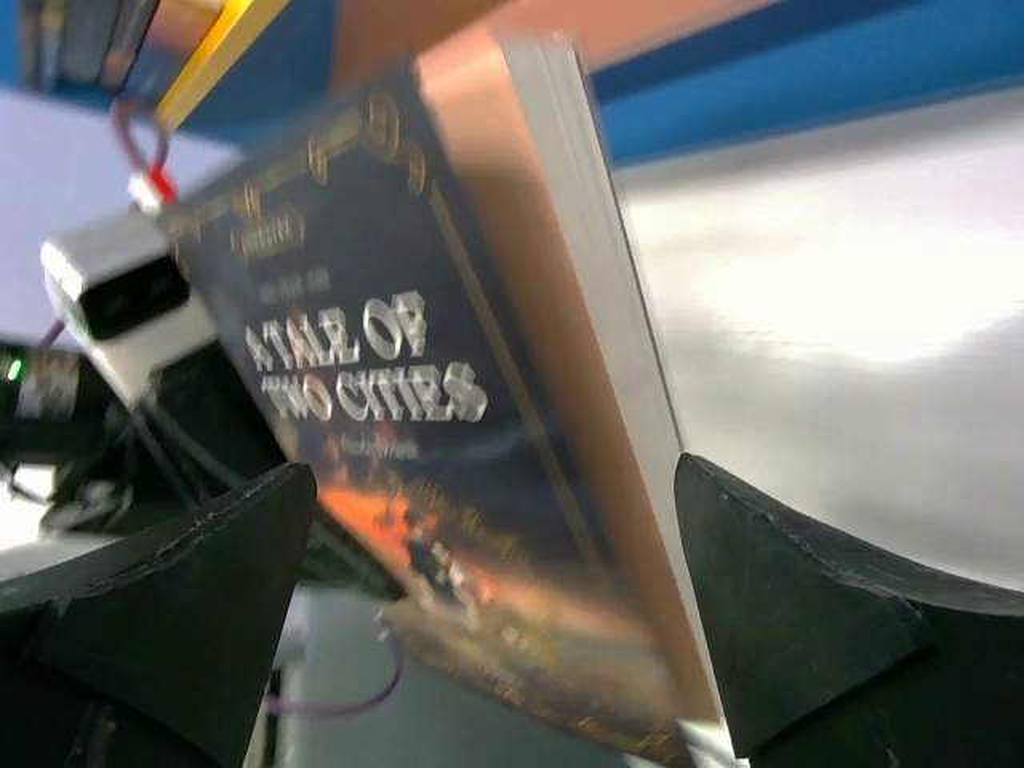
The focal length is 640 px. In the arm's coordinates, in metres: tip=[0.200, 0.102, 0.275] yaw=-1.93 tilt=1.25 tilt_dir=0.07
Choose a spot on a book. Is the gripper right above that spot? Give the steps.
Book: pixel (180, 24)
Going straight down, the gripper lands at: (913, 475)
Gap right in the image ≈ -0.207 m
Gap up in the image ≈ 0.234 m
Image right, in the arm's axes = (cos(yaw), sin(yaw)) = (cos(-1.93), sin(-1.93)) = (-0.352, -0.936)
Image up, in the arm's axes = (-sin(yaw), cos(yaw)) = (0.936, -0.352)
Move = gap right × image right + gap up × image up = -0.207 × (-0.352, -0.936) + 0.234 × (0.936, -0.352) = (0.292, 0.111) m
New position = tip + move = (0.200, 0.102) + (0.292, 0.111) = (0.492, 0.213) m
Distance to move = √(0.292² + 0.111²) = 0.312 m
Lined up (within 0.02 m)? 0.312 ≥ 0.02, so no
